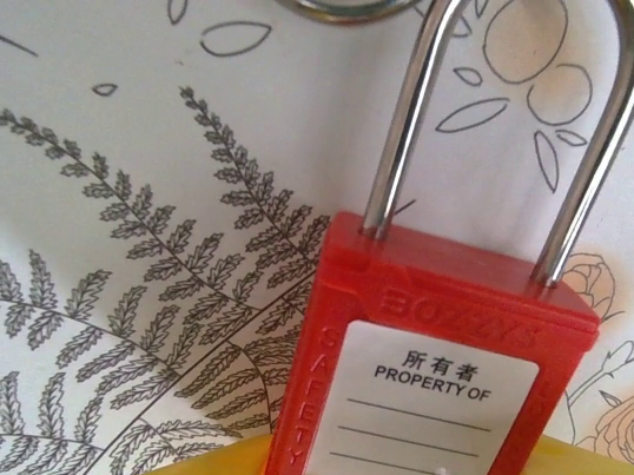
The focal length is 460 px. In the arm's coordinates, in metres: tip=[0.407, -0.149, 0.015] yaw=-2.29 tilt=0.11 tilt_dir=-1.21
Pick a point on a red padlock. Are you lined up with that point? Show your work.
Red padlock: at (430, 389)
Spot straight below the gripper: (389, 451)
Offset right in the picture ≈ 0.005 m
Offset up in the picture ≈ 0.027 m
Picture right, in the arm's axes = (cos(yaw), sin(yaw)) = (cos(-2.29), sin(-2.29)) = (-0.659, -0.752)
Picture up, in the arm's axes = (-sin(yaw), cos(yaw)) = (0.752, -0.659)
Move = offset right × picture right + offset up × picture up = 0.005 × (-0.659, -0.752) + 0.027 × (0.752, -0.659) = (0.017, -0.022) m
Goal = tip + move = (0.407, -0.149) + (0.017, -0.022) = (0.424, -0.171) m
Length of the move = √(0.017² + (-0.022)²) = 0.028 m
Lined up (within 0.02 m)? 0.028 ≥ 0.02, so no
